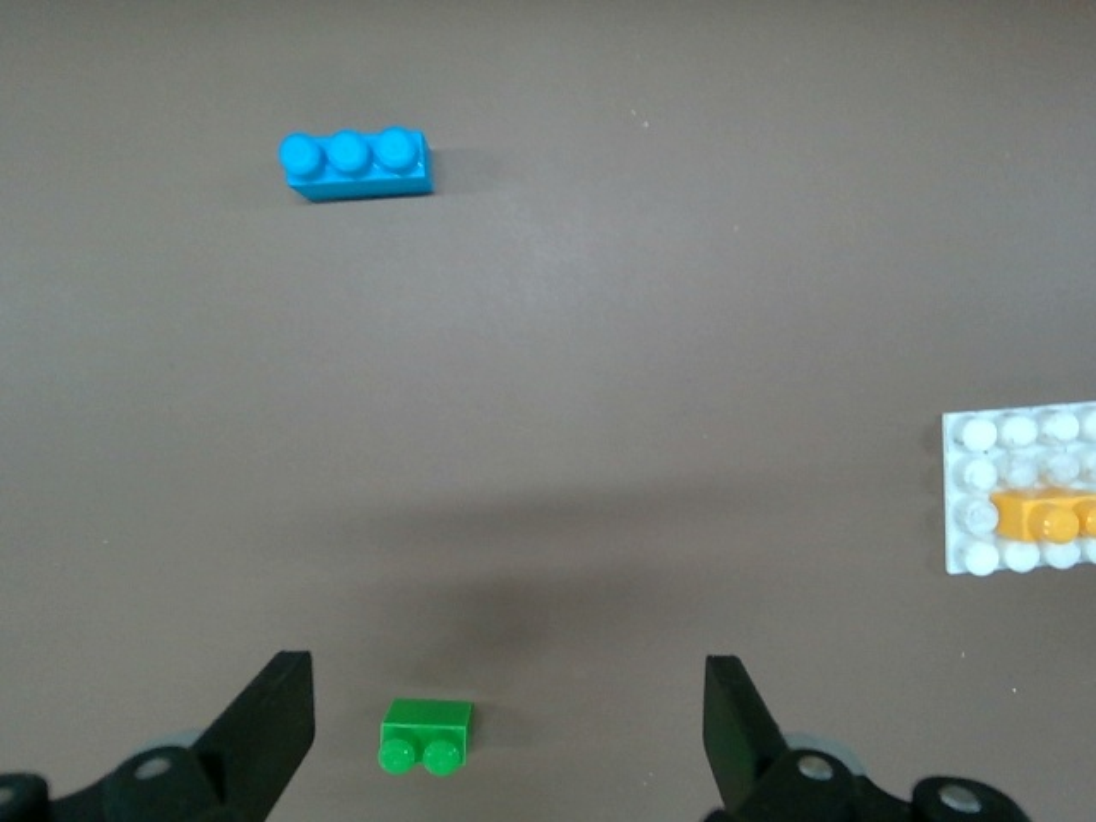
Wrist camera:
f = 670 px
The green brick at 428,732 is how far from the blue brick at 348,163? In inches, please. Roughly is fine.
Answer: about 16 inches
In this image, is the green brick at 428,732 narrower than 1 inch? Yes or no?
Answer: no
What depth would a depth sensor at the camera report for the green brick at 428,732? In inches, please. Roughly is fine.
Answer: about 19 inches
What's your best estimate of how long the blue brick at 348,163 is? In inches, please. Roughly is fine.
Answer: about 4 inches
